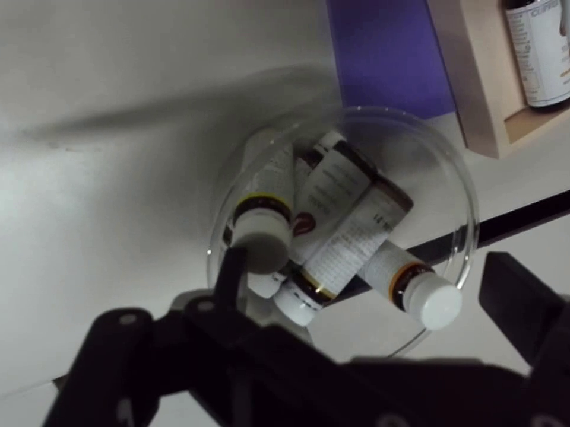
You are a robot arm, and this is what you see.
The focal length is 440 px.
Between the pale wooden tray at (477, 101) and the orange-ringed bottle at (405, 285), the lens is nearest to the orange-ringed bottle.
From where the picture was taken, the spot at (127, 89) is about 0.198m away.
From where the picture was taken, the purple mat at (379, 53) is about 0.226m away.
